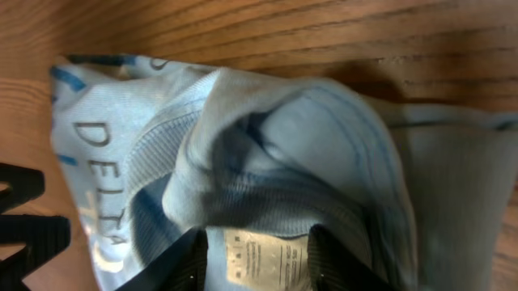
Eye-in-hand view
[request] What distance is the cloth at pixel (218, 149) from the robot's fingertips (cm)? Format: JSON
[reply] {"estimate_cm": 3.6}
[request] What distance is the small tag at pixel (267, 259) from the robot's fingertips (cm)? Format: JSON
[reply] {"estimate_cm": 1.7}
